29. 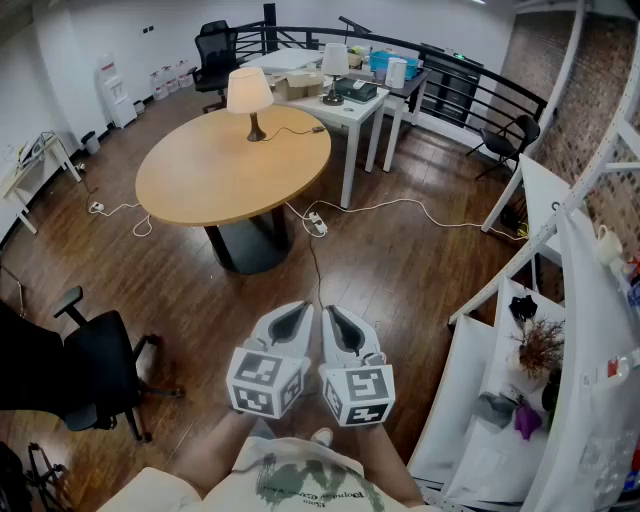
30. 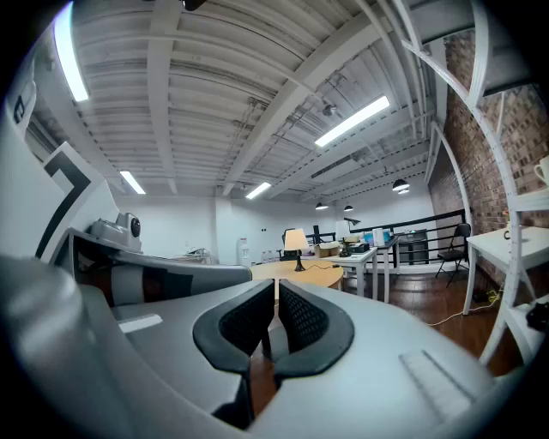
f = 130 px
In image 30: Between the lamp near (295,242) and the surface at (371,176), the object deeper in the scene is the surface at (371,176).
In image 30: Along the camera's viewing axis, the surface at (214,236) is 4.03m out.
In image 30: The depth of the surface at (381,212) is 4.45m.
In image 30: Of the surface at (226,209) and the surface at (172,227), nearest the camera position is the surface at (172,227).
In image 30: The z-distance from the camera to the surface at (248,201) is 4.91m.
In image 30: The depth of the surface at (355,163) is 2.96m.
